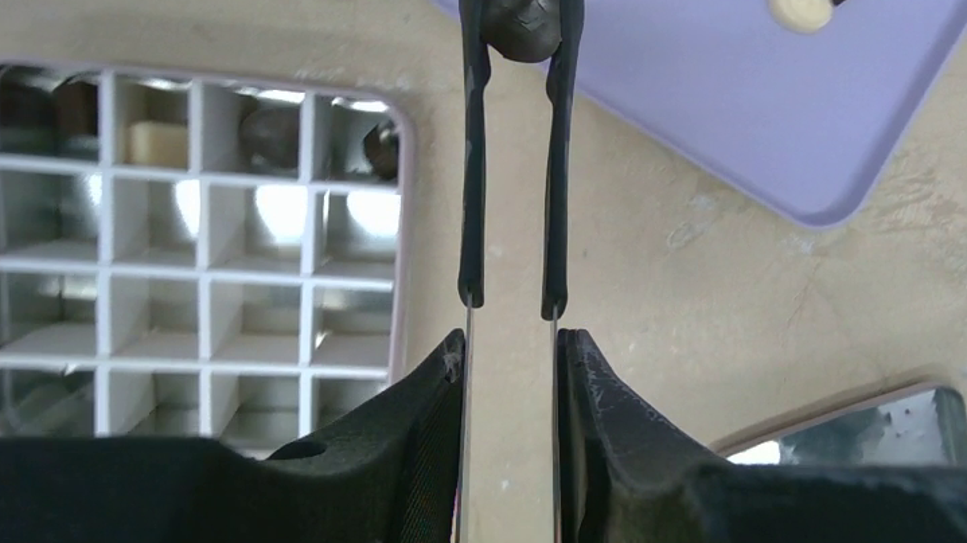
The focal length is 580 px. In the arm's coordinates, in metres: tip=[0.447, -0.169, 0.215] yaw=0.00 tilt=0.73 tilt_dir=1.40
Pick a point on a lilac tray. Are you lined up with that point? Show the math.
Lilac tray: pixel (783, 106)
Going straight down, the gripper lands at: (493, 247)
Gap right in the picture ≈ 0.176 m
Gap up in the picture ≈ 0.085 m
Picture right, in the arm's axes = (cos(yaw), sin(yaw)) = (cos(0.00), sin(0.00)) = (1.000, 0.000)
Picture up, in the arm's axes = (-sin(yaw), cos(yaw)) = (0.000, 1.000)
Move = gap right * picture right + gap up * picture up = 0.176 * (1.000, 0.000) + 0.085 * (0.000, 1.000) = (0.176, 0.085) m
New position = tip + move = (0.447, -0.169) + (0.176, 0.085) = (0.623, -0.084) m
Distance to move = sqrt(0.176^2 + 0.085^2) = 0.195 m
Lined up (within 0.02 m)? 0.195 >= 0.02, so no
